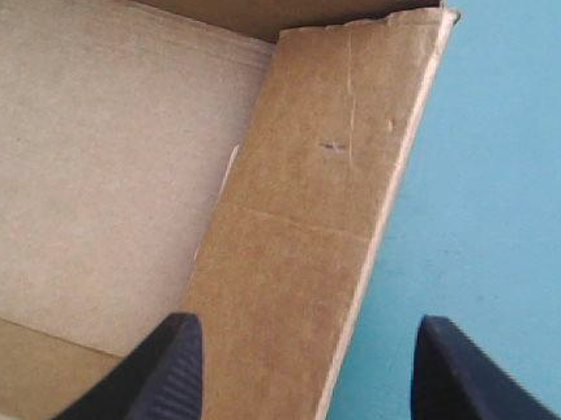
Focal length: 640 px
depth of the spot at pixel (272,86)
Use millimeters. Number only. 300
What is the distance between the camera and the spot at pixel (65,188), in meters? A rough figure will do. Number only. 0.33
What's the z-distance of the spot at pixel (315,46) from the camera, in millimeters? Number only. 281
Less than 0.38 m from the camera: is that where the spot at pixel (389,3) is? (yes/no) yes
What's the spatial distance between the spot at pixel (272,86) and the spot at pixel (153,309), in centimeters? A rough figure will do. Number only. 12
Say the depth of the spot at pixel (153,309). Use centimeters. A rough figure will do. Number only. 32
